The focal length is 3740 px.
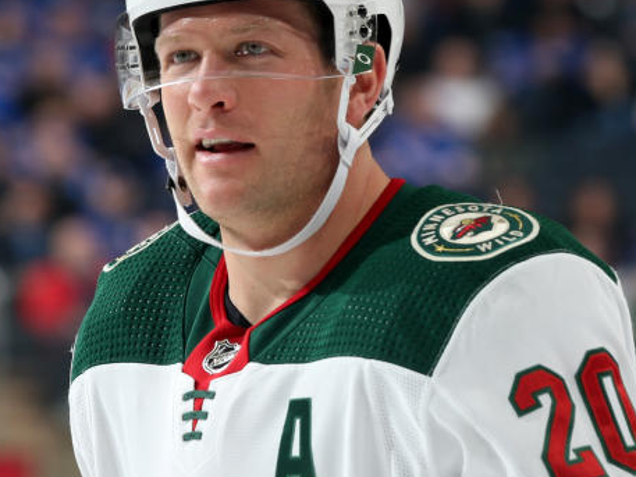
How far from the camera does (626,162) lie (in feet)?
58.9

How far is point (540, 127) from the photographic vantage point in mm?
19207

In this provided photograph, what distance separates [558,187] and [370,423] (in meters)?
13.9

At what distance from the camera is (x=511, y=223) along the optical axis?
3.68 m

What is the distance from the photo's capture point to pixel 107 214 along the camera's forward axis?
17.6 m

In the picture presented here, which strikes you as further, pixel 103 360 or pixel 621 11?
pixel 621 11

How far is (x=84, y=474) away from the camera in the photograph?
4.46m

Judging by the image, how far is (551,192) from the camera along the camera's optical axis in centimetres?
1734

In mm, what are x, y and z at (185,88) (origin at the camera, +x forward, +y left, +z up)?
(3900, 138, 157)

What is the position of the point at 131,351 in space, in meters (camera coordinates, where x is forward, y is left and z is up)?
(4.19, 0.21, -0.13)

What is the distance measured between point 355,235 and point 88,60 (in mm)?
16332

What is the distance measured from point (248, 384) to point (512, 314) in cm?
42

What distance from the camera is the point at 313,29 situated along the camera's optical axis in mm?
3917

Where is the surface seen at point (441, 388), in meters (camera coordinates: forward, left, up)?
(3.45, -0.11, -0.14)

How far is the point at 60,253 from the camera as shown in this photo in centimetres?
1640

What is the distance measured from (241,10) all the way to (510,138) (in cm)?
1493

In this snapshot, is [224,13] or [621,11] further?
[621,11]

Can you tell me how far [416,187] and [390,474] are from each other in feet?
1.81

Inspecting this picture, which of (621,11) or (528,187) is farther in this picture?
(621,11)

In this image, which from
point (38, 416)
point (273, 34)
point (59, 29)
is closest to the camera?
point (273, 34)

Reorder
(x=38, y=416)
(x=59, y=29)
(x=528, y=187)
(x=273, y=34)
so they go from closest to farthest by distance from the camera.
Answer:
(x=273, y=34) < (x=38, y=416) < (x=528, y=187) < (x=59, y=29)

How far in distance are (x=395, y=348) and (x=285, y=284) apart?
0.44 metres

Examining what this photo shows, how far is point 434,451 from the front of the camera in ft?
11.4
